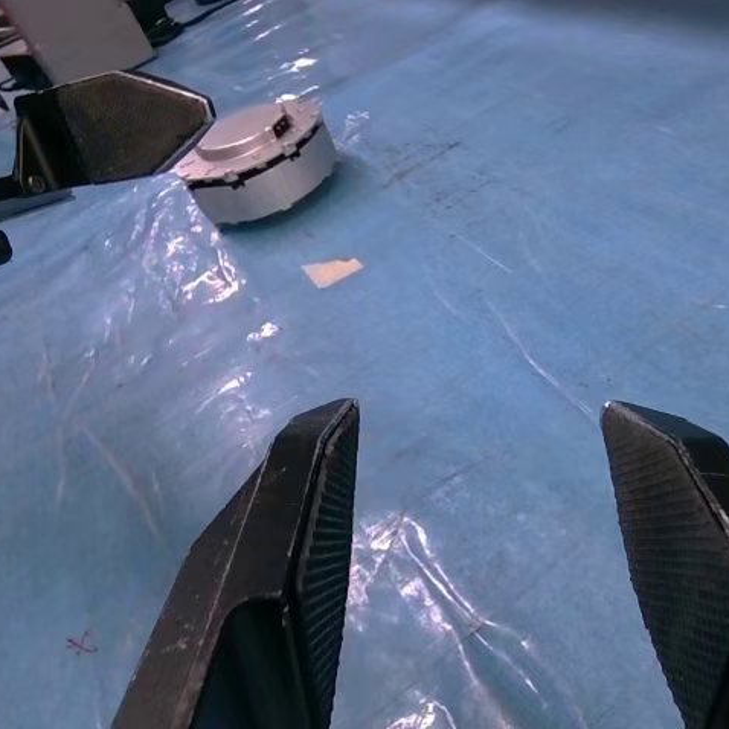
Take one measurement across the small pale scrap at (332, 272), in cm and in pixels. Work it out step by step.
Real size ≈ 2.7 cm
Endpoints: (310, 277), (362, 267)
Apparent size = sqrt((362 - 310)^2 + (277 - 267)^2) = 53 px
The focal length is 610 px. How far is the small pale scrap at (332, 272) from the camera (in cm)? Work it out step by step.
Depth = focal length * real size / apparent size = 610 * 2.7 / 53 = 31.1 cm
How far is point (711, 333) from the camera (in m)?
0.204
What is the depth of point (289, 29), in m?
0.660
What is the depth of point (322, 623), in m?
0.072
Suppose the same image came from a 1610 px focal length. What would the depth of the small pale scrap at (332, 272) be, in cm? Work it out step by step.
Depth = focal length * real size / apparent size = 1610 * 2.7 / 53 = 82.0 cm
